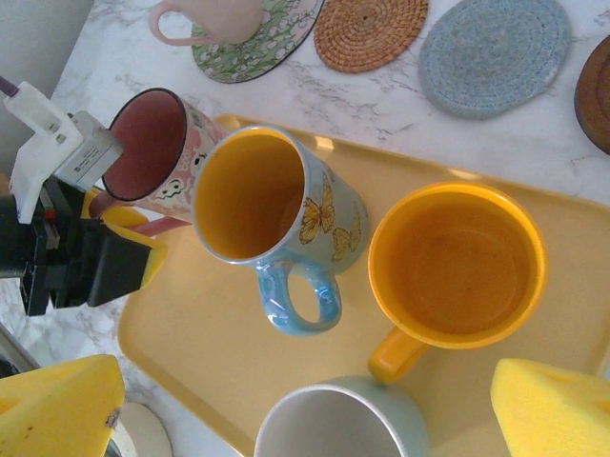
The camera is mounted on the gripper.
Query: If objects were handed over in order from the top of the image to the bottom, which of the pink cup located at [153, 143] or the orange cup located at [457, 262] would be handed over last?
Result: the orange cup
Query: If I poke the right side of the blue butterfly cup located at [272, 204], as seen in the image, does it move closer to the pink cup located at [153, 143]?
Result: yes
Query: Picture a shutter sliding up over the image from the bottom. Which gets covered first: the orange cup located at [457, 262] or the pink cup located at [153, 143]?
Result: the orange cup
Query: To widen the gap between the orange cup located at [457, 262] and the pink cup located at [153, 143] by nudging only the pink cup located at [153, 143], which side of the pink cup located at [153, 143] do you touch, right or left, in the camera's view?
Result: right
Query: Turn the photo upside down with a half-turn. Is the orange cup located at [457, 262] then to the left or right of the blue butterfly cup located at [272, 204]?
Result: left
